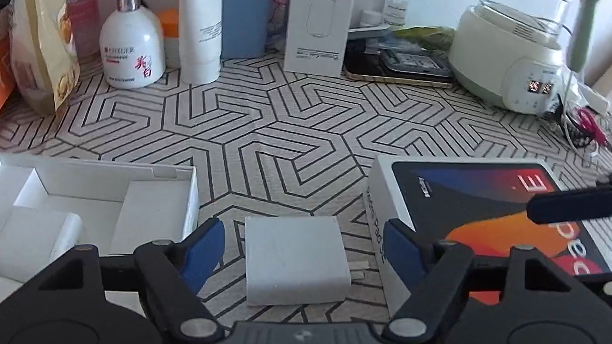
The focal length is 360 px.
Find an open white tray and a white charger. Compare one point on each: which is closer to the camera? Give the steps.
Open white tray: pixel (97, 199), depth ~ 23.3 cm
White charger: pixel (298, 260), depth ~ 19.3 cm
Depths: 19.3 < 23.3
Answer: white charger
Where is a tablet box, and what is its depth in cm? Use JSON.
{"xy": [478, 209], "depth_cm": 22.1}
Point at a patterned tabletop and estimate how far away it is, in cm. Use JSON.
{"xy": [277, 129], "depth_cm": 33.9}
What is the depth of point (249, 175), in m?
0.284
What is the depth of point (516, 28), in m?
0.375
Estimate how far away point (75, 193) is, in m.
0.229
